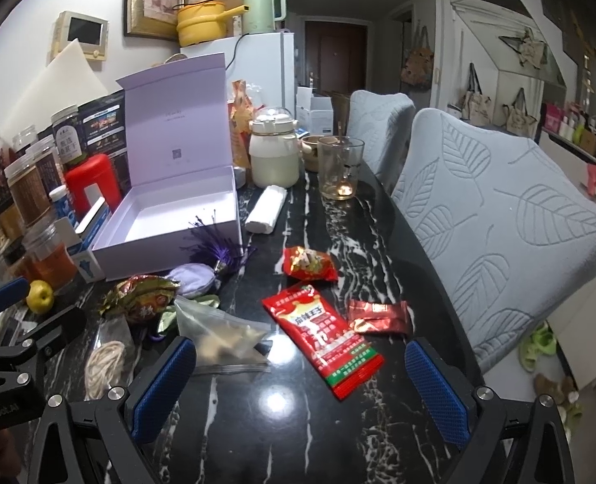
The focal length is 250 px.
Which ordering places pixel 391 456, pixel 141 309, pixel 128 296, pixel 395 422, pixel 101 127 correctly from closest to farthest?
pixel 391 456 → pixel 395 422 → pixel 128 296 → pixel 141 309 → pixel 101 127

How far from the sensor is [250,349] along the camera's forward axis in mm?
213

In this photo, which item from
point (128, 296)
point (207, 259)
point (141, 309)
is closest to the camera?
point (128, 296)

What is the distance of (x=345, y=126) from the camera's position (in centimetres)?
95.1

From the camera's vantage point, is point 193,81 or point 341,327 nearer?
point 341,327

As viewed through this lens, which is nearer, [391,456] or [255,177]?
[391,456]

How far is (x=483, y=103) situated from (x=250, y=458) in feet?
7.809

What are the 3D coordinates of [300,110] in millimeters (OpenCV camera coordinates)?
(10, -525, 914)

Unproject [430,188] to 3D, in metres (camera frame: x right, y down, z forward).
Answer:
(0.248, -0.104, 0.428)

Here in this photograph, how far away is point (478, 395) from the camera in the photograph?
56 millimetres

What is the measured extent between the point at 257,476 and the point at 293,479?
2.8 cm

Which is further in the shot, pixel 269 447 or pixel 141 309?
pixel 141 309

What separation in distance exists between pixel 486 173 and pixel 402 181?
0.663ft

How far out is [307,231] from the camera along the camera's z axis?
393mm

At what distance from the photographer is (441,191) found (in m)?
0.402

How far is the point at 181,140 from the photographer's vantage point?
1.458 feet

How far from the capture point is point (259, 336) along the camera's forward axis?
22.0 centimetres

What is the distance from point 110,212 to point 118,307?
235mm

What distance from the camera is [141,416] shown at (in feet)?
0.176

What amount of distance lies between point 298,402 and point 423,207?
1.332ft

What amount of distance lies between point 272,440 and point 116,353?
0.178 m

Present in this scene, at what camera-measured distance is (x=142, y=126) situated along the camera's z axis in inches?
16.32

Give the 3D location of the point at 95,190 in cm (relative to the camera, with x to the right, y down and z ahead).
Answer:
(-34.9, -9.8, 33.1)
